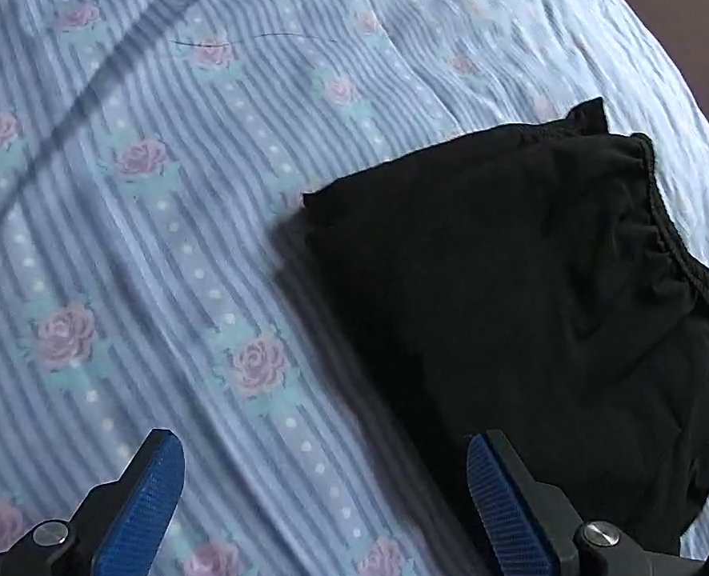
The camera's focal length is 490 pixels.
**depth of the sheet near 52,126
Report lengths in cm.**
The sheet near 52,126 sits about 17 cm away.

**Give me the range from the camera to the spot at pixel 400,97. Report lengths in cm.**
Its depth is about 26 cm.

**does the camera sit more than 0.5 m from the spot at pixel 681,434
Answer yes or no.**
no

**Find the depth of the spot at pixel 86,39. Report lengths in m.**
Its depth is about 0.18 m.

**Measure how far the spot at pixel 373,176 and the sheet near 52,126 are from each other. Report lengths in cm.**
About 14 cm.

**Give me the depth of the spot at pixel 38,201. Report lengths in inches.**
Close to 6 in.

